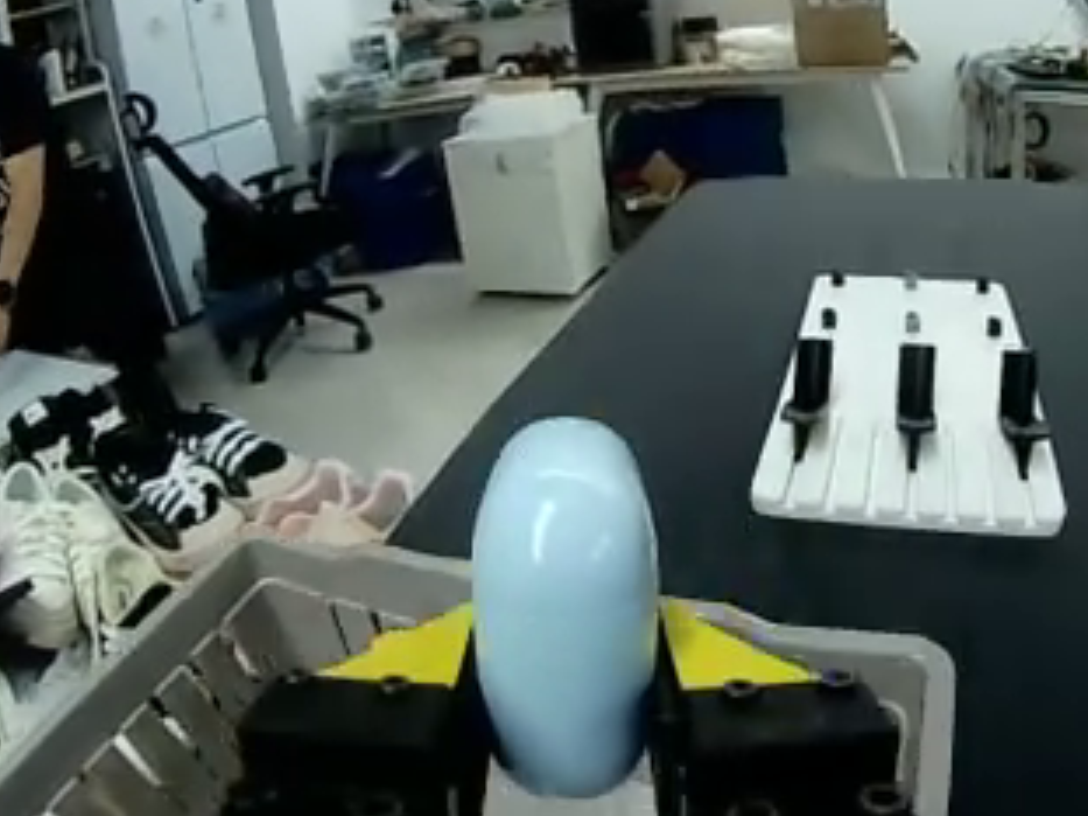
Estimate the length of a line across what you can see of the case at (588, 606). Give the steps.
Physical size ≈ 2.2 cm
Edge pixels: (472, 610), (654, 604)
Apparent size = √((654 - 472)² + (610 - 604)²) = 182 px
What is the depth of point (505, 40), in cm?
348.6
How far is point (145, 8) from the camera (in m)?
2.618
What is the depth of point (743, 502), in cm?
35.6
